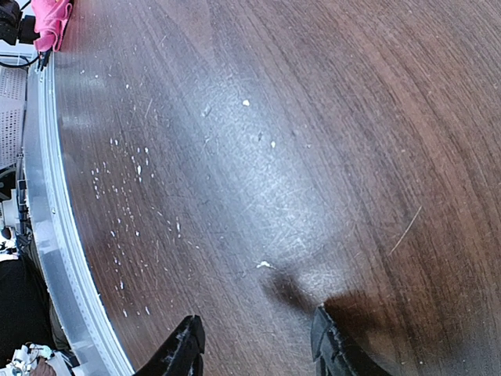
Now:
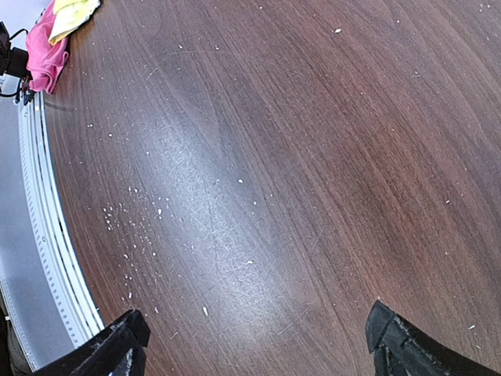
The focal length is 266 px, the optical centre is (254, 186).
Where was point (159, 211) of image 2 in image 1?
[138, 169]
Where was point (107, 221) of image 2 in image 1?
[95, 187]
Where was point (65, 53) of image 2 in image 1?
[68, 5]
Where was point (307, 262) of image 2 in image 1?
[380, 276]
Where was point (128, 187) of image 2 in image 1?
[110, 139]
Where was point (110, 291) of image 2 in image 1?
[105, 276]
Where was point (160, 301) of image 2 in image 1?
[149, 299]
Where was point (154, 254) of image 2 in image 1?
[137, 233]
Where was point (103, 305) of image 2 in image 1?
[102, 291]
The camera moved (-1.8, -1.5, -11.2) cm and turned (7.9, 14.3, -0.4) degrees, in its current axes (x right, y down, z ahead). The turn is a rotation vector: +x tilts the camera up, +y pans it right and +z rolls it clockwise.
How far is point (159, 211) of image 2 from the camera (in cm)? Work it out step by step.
In image 1: (138, 169)
Lens distortion: too large to triangulate
Estimated depth ≈ 24.7 cm
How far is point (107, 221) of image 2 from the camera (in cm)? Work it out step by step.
In image 1: (95, 187)
Lens distortion: too large to triangulate
Estimated depth ≈ 27.8 cm
